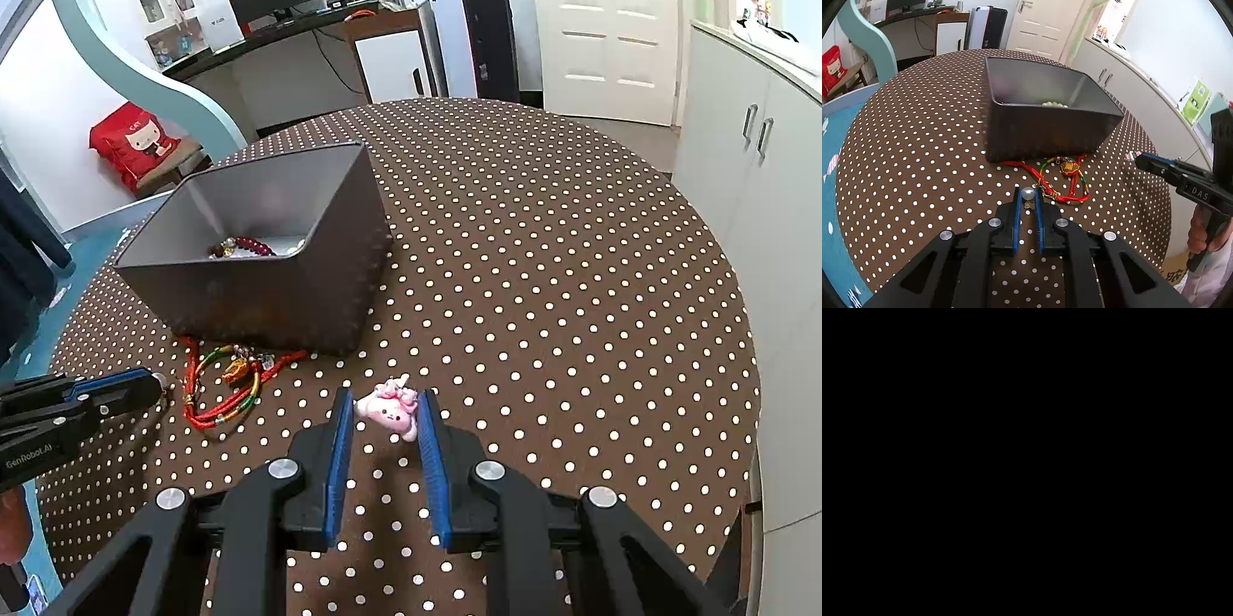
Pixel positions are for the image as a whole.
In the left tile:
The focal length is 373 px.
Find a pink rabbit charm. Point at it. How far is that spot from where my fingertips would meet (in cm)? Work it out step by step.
Where the fingertips would meet: pixel (386, 409), depth ≈ 12.9 cm
Pink rabbit charm: pixel (391, 409), depth ≈ 12.3 cm
Ahead = object depth − fingertip depth = 12.3 − 12.9 = -0.6 cm
Right of the fingertips ≈ 0.2 cm
Down from the fingertips ≈ -0.2 cm
Straight-line distance = √(ahead² + right² + down²) = √((-0.6)² + 0.2² + (-0.2)²) = 0.7 cm
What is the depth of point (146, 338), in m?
0.24
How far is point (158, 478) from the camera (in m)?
0.16
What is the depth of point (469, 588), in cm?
10.6
